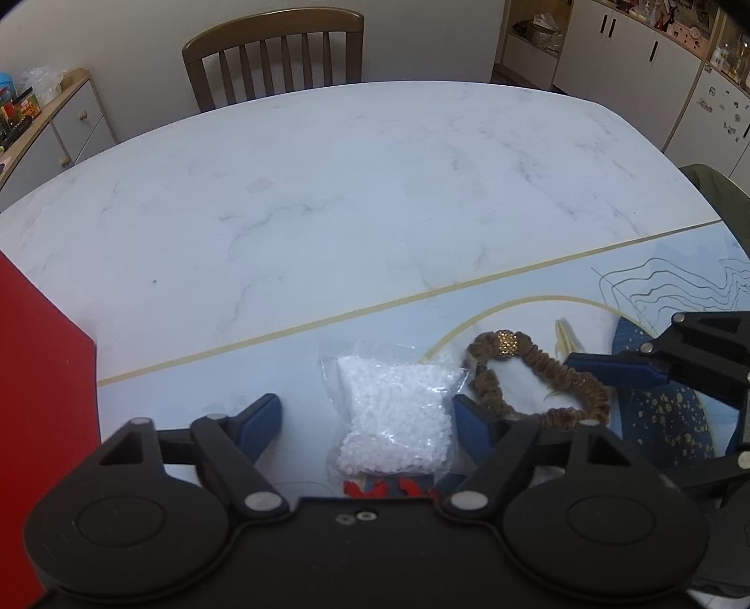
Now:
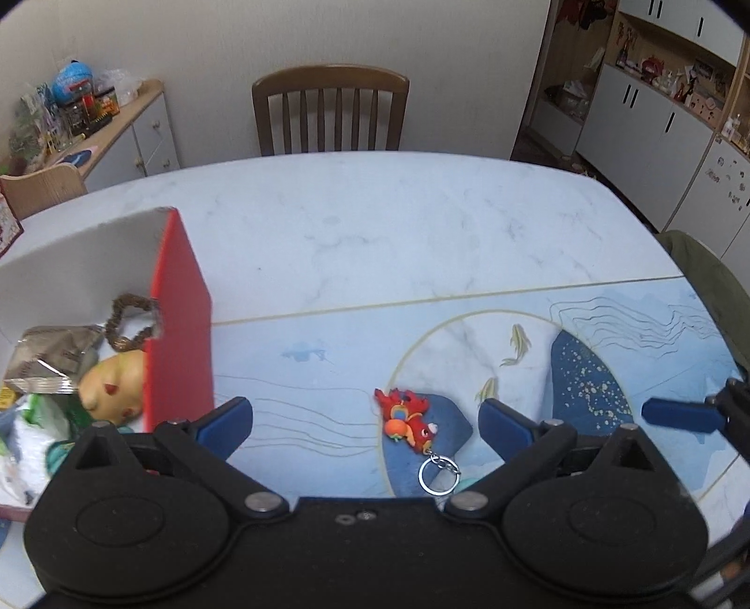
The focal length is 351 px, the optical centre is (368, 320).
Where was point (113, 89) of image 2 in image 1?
[31, 90]
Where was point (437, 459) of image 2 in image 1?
hidden
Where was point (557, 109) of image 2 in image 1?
[529, 44]
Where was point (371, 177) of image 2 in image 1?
[317, 118]
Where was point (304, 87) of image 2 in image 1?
[243, 42]
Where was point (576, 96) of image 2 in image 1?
[548, 29]
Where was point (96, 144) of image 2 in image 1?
[11, 154]
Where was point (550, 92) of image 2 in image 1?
[519, 27]
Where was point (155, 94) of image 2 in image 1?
[79, 84]
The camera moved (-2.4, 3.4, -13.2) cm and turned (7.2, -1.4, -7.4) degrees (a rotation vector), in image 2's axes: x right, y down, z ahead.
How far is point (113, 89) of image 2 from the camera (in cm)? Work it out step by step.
Match in image 1: (31, 90)
Lens distortion: too large to triangulate
Depth by eye ~ 57.4 cm
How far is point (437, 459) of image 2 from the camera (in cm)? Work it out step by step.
Match in image 1: hidden, so can't triangulate
Depth by eye ~ 23.5 cm
